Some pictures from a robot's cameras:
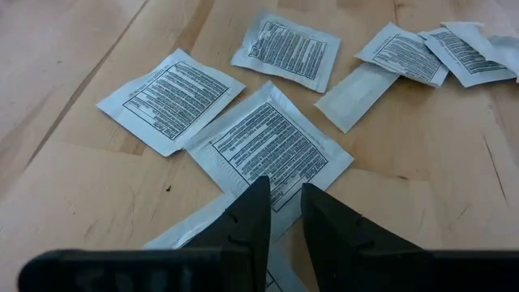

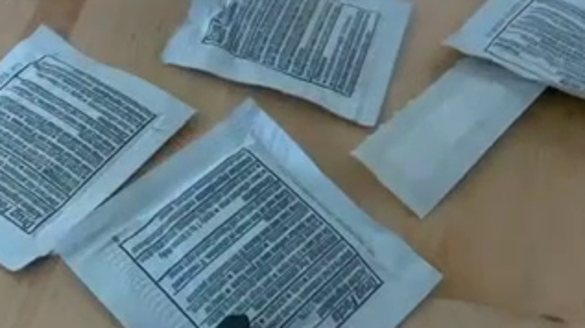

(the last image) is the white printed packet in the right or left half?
Left.
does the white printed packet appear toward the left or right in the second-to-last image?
Left.
